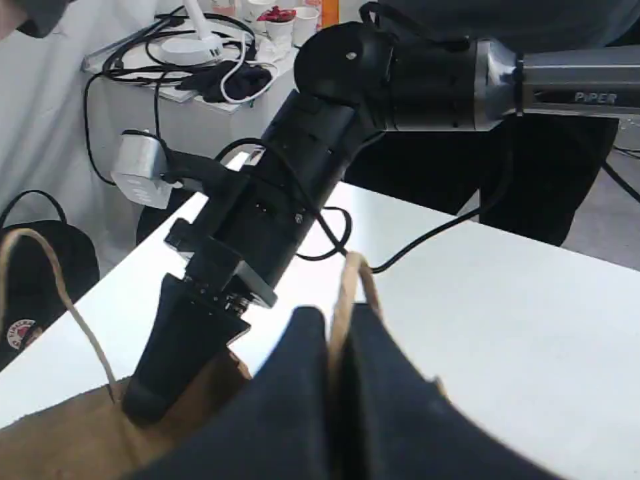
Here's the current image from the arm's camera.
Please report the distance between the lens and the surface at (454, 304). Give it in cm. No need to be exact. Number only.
71
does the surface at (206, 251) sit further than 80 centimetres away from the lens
No
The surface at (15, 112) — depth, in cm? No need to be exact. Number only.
129
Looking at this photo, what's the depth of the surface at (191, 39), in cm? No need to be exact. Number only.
168
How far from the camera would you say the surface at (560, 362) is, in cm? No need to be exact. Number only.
64
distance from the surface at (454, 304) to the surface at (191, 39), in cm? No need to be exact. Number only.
128
